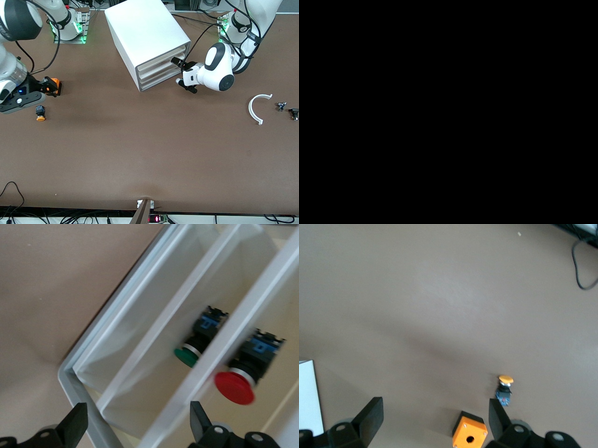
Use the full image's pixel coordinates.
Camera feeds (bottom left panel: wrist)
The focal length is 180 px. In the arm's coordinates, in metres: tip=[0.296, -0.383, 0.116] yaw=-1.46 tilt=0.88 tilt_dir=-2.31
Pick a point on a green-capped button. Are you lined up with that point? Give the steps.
Green-capped button: pixel (189, 357)
Going straight down, the gripper lands at: (139, 406)
Gap right in the image ≈ 0.089 m
Gap up in the image ≈ -0.011 m (measured parallel to the ground, though from here the point appears above the landing spot)
Image right, in the arm's axes = (cos(yaw), sin(yaw)) = (cos(-1.46), sin(-1.46)) = (0.111, -0.994)
Image up, in the arm's axes = (-sin(yaw), cos(yaw)) = (0.994, 0.111)
Move = gap right × image right + gap up × image up = 0.089 × (0.111, -0.994) + (-0.011) × (0.994, 0.111) = (-0.001, -0.090) m
Target = tip + move = (0.296, -0.383) + (-0.001, -0.090) = (0.295, -0.473) m
Length of the move = √((-0.001)² + (-0.090)²) = 0.090 m
Lined up (within 0.02 m)? 0.090 ≥ 0.02, so no
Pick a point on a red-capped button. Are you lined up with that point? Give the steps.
Red-capped button: pixel (236, 387)
Going straight down, the gripper lands at: (139, 406)
Gap right in the image ≈ 0.082 m
Gap up in the image ≈ 0.004 m
Image right, in the arm's axes = (cos(yaw), sin(yaw)) = (cos(-1.46), sin(-1.46)) = (0.111, -0.994)
Image up, in the arm's axes = (-sin(yaw), cos(yaw)) = (0.994, 0.111)
Move = gap right × image right + gap up × image up = 0.082 × (0.111, -0.994) + 0.004 × (0.994, 0.111) = (0.013, -0.081) m
Target = tip + move = (0.296, -0.383) + (0.013, -0.081) = (0.309, -0.464) m
Length of the move = √(0.013² + (-0.081)²) = 0.082 m
Lined up (within 0.02 m)? 0.082 ≥ 0.02, so no
